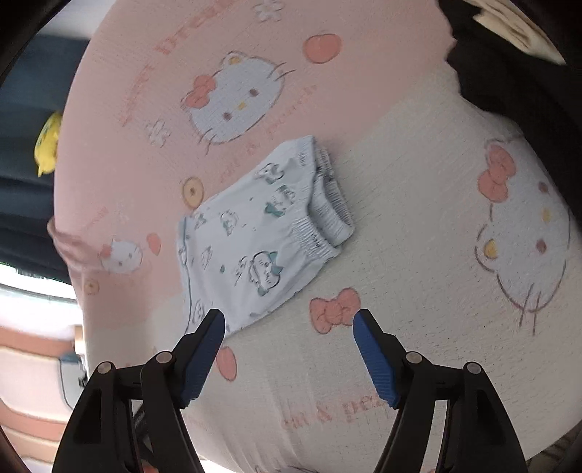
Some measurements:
From the lens, the point at (x=331, y=381) is about 196mm away.
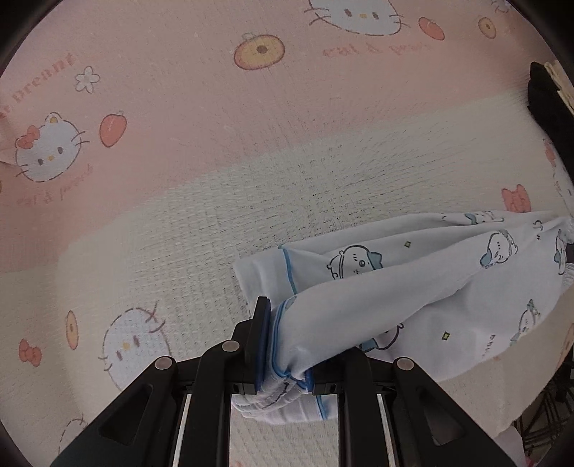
From the lens, the point at (x=179, y=279) is about 170mm away.
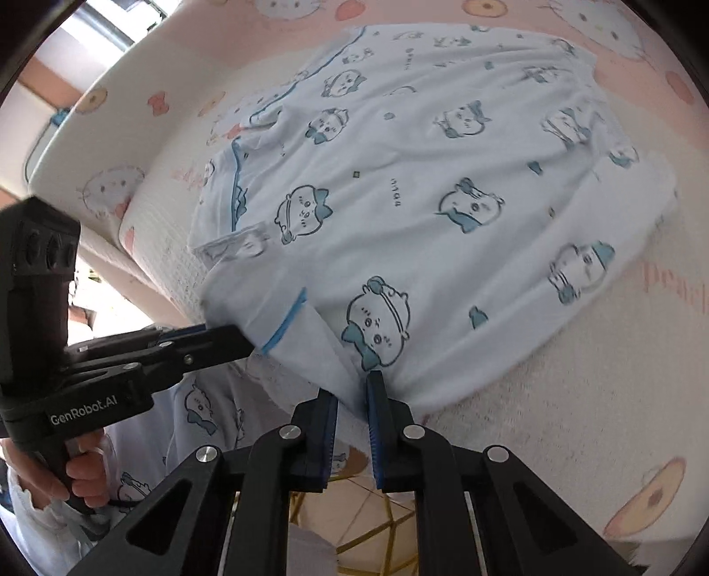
From the lens, the point at (x=221, y=474) is about 59mm away.
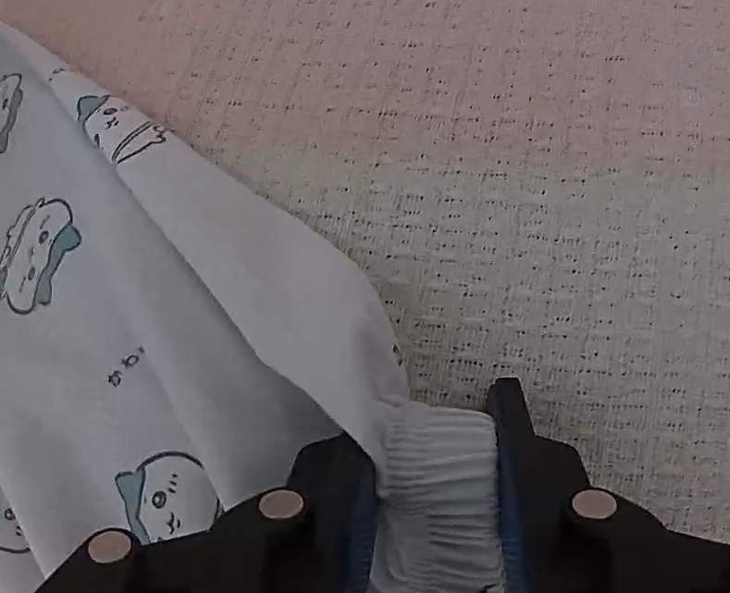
From the lens, the point at (x=290, y=46) is about 149mm away.
